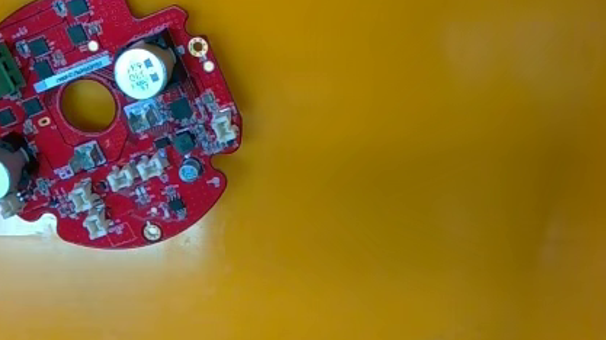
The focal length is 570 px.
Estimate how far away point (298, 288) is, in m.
0.233
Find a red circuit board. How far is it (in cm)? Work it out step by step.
Location: (198, 100)
Edge pixels: (31, 155), (217, 62)
Size in the image = sqrt((217 - 31)^2 + (155 - 62)^2) = 208 px
Real size: about 7.2 cm
Depth = focal length * real size / size in the image = 570 * 7.2 / 208 = 19.7 cm
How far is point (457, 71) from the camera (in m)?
0.190
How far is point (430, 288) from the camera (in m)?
0.233
